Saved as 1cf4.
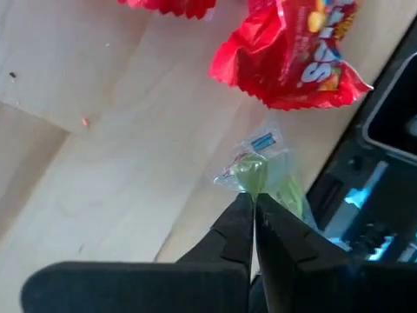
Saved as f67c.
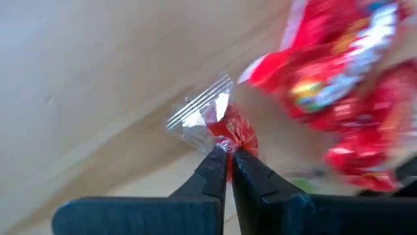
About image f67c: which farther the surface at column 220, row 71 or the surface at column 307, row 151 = surface at column 307, row 151
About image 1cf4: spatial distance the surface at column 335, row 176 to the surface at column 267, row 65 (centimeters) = 6.8
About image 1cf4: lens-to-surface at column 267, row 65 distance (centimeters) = 9.3
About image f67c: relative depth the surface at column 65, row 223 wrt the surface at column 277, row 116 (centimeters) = -8.2
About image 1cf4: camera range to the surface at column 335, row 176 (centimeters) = 13.1
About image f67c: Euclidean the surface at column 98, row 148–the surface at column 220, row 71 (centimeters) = 6.8
